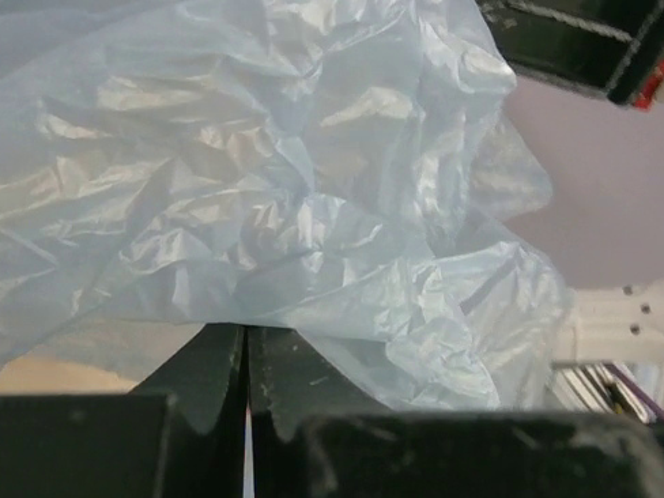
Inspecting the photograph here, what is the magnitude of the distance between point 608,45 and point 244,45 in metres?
0.161

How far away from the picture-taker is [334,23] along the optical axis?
0.148 meters

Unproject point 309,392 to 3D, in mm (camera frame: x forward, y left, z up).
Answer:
(80, 3, -19)

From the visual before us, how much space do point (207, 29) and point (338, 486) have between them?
126mm

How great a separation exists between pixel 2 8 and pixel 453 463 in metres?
0.143

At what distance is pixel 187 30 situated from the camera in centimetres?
13.3

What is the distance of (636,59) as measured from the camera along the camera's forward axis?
23.1cm

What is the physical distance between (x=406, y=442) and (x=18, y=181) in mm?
123

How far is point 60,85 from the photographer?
125mm

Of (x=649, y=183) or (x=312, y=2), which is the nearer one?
(x=312, y=2)

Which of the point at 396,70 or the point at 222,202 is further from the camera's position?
the point at 396,70

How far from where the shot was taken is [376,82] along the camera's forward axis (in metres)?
0.155

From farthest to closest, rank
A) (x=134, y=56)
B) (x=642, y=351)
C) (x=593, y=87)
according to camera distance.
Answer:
(x=642, y=351), (x=593, y=87), (x=134, y=56)

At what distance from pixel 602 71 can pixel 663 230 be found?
60.2cm

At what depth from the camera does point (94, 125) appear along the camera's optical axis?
0.428 feet

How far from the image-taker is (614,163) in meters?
0.744

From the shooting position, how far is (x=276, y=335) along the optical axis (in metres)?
0.104

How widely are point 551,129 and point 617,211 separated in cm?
13.1

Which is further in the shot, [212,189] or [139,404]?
[212,189]

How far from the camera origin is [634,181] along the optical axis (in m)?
0.745

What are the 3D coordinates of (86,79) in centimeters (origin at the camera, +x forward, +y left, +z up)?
(12.7, 5.6, 3.9)

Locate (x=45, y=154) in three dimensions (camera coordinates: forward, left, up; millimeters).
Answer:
(128, 66, 22)

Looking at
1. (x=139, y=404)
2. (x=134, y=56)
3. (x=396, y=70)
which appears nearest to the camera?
(x=139, y=404)
